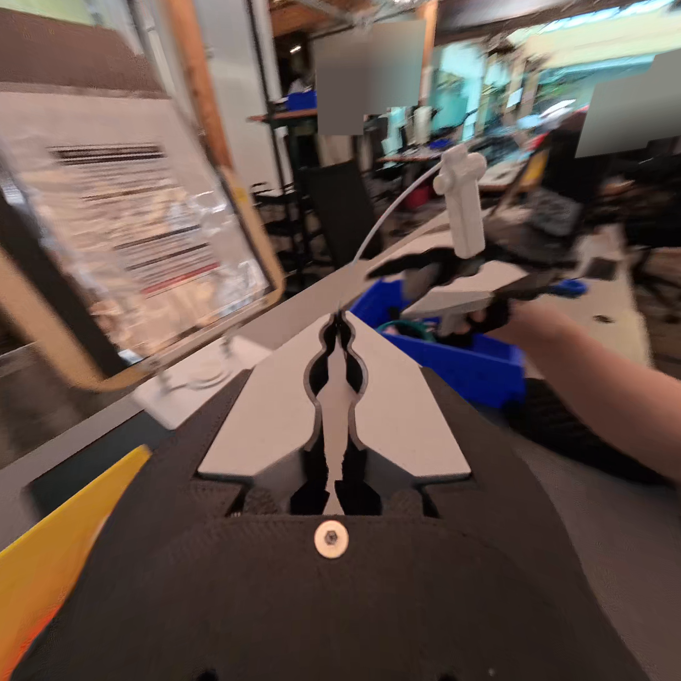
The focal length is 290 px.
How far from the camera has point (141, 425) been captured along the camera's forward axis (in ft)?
1.52

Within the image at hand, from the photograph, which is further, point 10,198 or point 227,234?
point 227,234

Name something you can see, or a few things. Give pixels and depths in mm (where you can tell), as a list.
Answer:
- blue bin (460,361): 422 mm
- thin grey wire (380,221)
- printed sheet (129,221): 360 mm

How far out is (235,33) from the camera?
165.99 inches

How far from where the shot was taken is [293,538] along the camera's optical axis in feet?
0.17

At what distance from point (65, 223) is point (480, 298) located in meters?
0.43

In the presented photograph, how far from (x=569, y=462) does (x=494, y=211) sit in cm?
96.5

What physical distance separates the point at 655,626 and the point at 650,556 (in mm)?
63

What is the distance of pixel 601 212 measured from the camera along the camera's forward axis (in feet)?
4.09

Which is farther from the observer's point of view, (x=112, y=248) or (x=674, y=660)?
(x=112, y=248)

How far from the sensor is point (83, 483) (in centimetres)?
38.8

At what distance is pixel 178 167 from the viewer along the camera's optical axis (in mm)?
402

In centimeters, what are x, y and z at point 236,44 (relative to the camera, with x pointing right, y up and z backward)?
(-155.0, 442.8, -426.9)

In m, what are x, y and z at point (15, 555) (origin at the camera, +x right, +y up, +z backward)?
(-0.271, -0.179, -0.238)

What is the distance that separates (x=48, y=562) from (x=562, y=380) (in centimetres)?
54.3

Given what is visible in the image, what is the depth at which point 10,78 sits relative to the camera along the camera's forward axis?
0.970 feet

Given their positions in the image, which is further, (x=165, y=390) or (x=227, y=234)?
(x=165, y=390)

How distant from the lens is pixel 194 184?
41.8 cm
